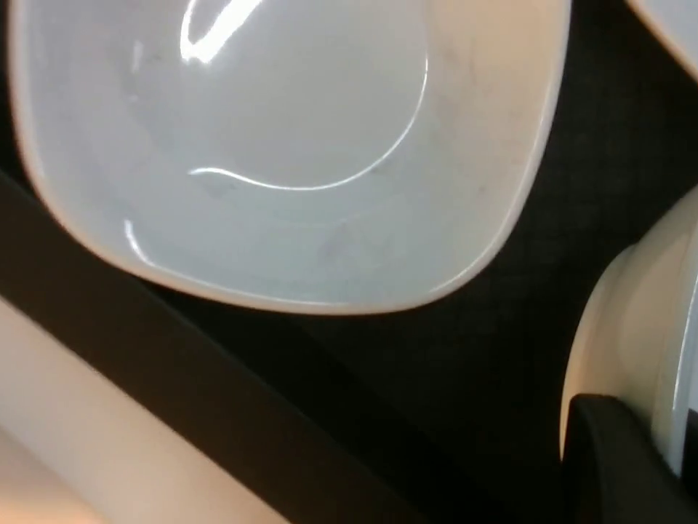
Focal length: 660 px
point (x=287, y=254) range from camera ... 17.5 cm
point (x=214, y=340) distance to camera ... 16.9 cm
sensor-to-point (x=692, y=125) distance ... 18.7 cm
point (x=128, y=327) observed depth ... 16.6 cm
foreground pick, point (x=214, y=335) vs point (x=443, y=439) ... Point (x=214, y=335)
Euclidean distance point (x=287, y=254) to point (x=254, y=38) ... 5.7 cm
point (x=254, y=38) depth ... 17.4 cm
distance from point (x=443, y=439) to point (x=214, y=340) ... 7.8 cm
